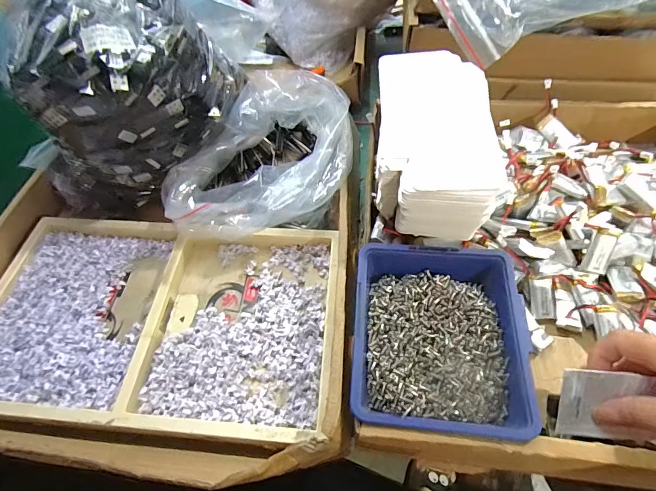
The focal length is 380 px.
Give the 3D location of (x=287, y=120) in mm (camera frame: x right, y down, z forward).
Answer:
(-51, -151, 455)

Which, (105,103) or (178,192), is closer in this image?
(105,103)

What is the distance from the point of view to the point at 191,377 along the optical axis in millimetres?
305

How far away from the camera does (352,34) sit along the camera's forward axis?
0.575 meters

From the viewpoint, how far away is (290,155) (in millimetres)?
490

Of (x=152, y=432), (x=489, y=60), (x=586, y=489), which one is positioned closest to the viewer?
(x=152, y=432)

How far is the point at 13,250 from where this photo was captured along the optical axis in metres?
0.368

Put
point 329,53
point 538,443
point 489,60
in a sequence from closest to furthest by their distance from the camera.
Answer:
1. point 538,443
2. point 489,60
3. point 329,53

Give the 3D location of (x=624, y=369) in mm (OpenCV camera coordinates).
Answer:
(210, 89, 275)

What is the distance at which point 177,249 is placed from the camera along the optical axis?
0.371m

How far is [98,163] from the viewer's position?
37.0cm

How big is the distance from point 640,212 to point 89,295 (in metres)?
0.521

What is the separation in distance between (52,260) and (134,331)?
12.7 centimetres

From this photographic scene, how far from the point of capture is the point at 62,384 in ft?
0.970

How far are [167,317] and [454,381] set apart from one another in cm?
25.3

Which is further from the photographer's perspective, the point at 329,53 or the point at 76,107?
the point at 329,53

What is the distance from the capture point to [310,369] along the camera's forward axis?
1.023 feet

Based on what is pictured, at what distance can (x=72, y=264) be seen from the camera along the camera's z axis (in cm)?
36.5

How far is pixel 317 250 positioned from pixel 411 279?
0.338 ft

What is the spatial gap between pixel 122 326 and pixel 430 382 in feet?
0.904

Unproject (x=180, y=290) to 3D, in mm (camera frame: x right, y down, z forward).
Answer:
(-147, 45, 367)

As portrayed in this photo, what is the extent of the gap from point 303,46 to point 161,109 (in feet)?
1.044

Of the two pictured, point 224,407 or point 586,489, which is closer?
point 224,407
